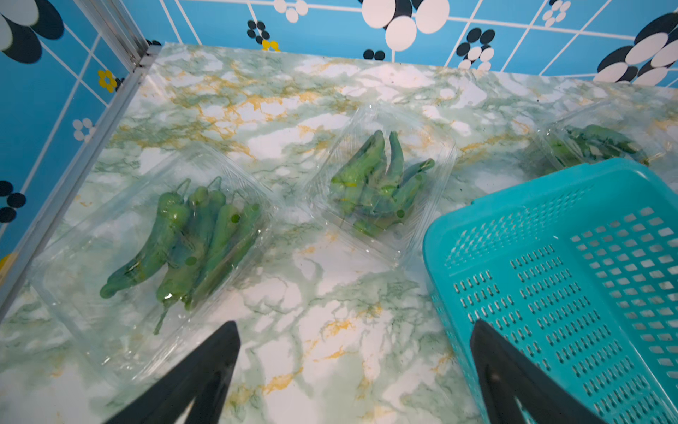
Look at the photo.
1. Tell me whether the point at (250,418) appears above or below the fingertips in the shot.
Below.
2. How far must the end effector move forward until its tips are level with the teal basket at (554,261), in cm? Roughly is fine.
Approx. 17 cm.
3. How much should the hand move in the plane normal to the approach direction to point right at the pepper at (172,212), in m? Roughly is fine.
Left: 0.17 m, then down: 0.03 m.
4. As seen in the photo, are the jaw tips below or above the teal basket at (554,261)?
Below.
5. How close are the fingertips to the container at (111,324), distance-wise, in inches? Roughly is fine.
Approx. 11 in.
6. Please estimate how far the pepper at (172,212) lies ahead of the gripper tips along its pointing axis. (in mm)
Approx. 139 mm.
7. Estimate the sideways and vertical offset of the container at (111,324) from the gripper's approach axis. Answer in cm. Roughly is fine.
Left: 23 cm, then down: 12 cm.
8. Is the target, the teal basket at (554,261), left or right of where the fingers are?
Right.
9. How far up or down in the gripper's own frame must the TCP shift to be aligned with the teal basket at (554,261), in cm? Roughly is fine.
Down: 11 cm.
